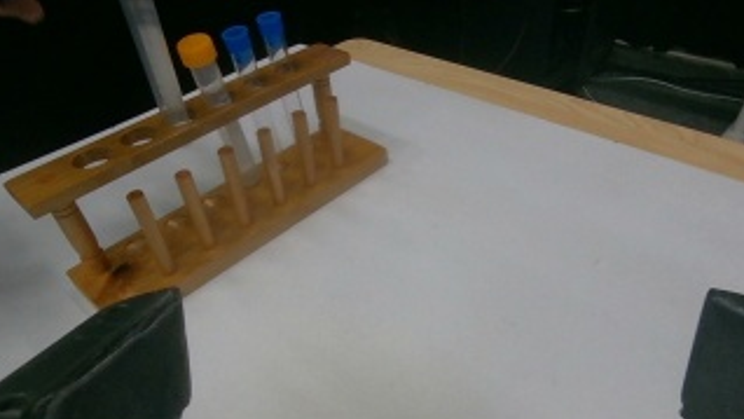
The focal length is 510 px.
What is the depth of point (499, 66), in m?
1.569
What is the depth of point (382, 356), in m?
0.284
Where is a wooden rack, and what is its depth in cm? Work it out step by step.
Location: (188, 244)
Endpoints: (75, 247), (341, 125)
Size in pixels = √((341 − 75)² + (247 − 125)²) = 293 px
Actual size ≈ 20.1 cm
Distance from the camera = focal length × actual size / size in pixels = 510 × 20.1 / 293 = 35.0 cm
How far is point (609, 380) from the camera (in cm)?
26.5
